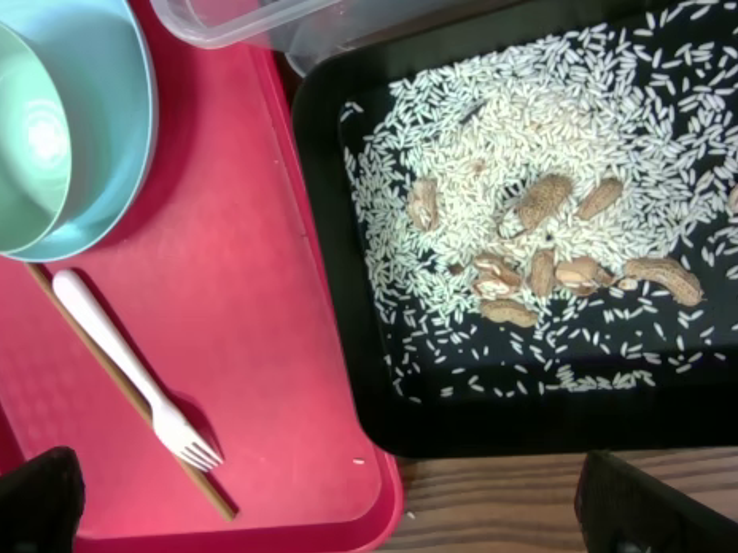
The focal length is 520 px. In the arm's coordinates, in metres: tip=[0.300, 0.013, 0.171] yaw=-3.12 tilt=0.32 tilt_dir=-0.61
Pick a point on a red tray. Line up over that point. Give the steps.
Red tray: at (204, 275)
Where the gripper would land: (421, 272)
Error right in the image ≈ -0.123 m
Error up in the image ≈ -0.011 m
Image right, in the arm's axes = (cos(yaw), sin(yaw)) = (cos(-3.12), sin(-3.12)) = (-1.000, -0.022)
Image up, in the arm's axes = (-sin(yaw), cos(yaw)) = (0.022, -1.000)
Move = error right · image right + error up · image up = -0.123 · (-1.000, -0.022) + (-0.011) · (0.022, -1.000) = (0.123, 0.014) m
Goal = tip + move = (0.300, 0.013) + (0.123, 0.014) = (0.423, 0.027) m
Distance to move = √(0.123² + 0.014²) = 0.124 m
Lined up already (within 0.02 m)? 0.124 ≥ 0.02, so no
